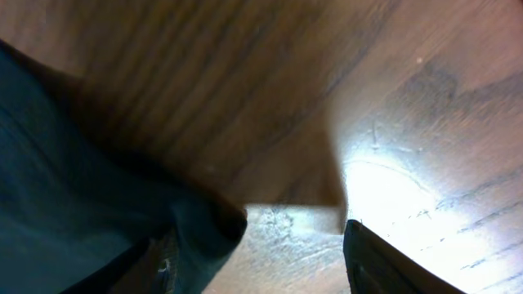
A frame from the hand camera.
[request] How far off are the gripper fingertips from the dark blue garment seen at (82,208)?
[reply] 65 millimetres
